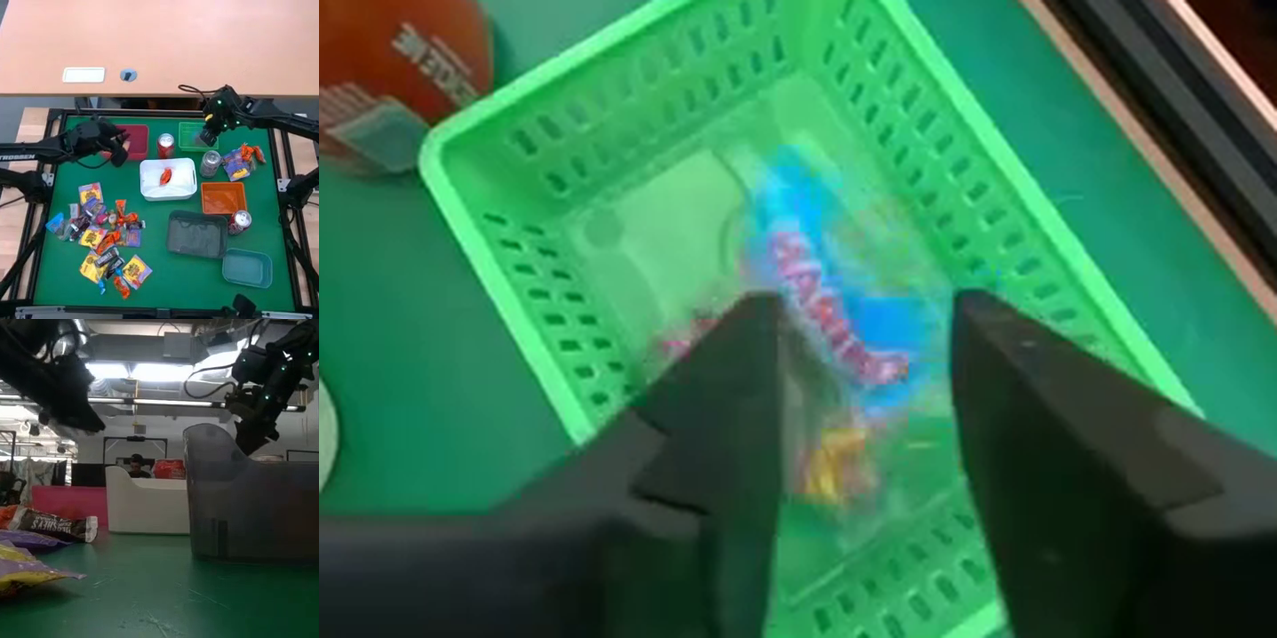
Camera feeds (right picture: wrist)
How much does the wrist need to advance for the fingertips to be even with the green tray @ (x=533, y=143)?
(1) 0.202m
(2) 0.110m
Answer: (2) 0.110m
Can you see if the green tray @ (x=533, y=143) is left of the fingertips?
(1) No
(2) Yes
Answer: (2) Yes
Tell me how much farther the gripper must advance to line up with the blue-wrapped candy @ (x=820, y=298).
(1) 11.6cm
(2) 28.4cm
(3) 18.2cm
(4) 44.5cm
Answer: (1) 11.6cm
